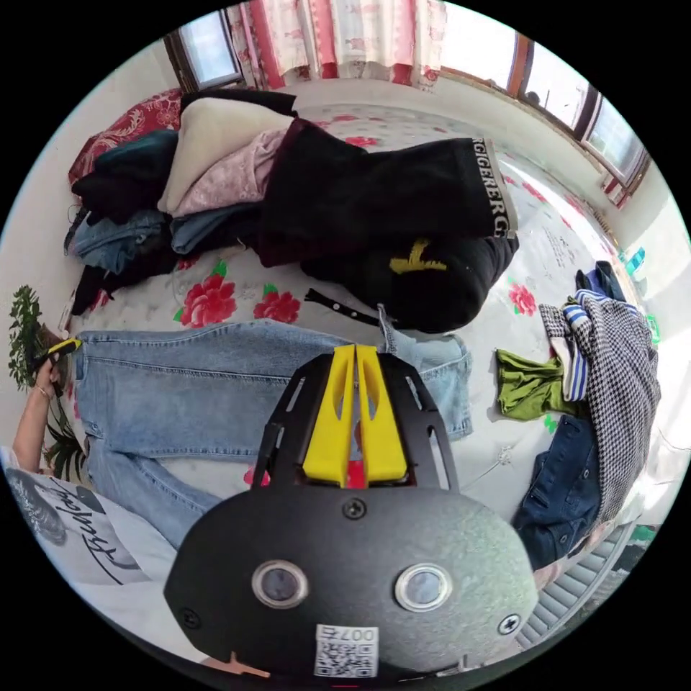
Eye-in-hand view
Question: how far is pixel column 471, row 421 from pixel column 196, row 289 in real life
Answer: 578 mm

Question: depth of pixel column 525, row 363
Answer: 270 mm

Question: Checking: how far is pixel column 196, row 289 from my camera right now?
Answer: 355 mm

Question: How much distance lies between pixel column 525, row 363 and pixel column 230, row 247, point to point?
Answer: 636 mm

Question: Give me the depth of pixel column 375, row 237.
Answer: 208 mm

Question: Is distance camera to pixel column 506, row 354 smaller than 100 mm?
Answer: no

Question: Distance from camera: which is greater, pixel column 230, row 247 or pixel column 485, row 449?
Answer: pixel column 230, row 247

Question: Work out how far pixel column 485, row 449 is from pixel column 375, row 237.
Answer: 341 mm

